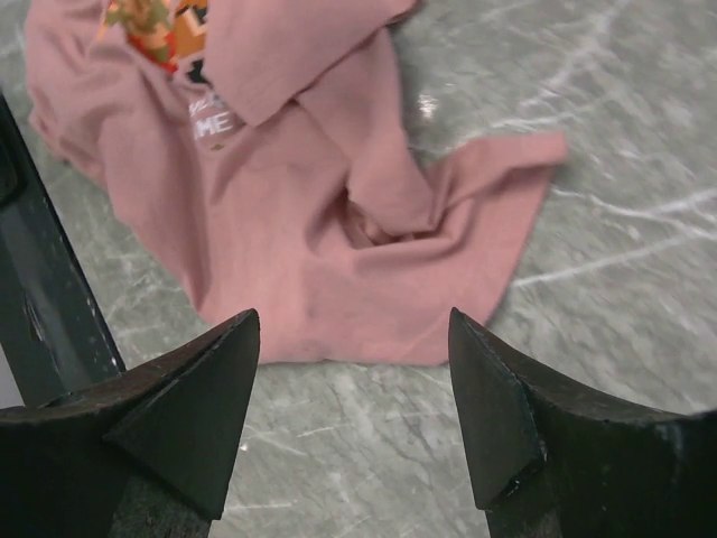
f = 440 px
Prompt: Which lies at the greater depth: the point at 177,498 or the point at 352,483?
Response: point at 352,483

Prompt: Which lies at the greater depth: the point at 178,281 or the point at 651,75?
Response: point at 178,281

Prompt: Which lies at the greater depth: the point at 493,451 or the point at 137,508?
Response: point at 493,451

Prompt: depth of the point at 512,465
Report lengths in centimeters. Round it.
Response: 8

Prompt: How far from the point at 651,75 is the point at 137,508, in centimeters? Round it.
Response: 33

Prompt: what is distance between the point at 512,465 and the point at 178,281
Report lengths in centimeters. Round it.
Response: 33

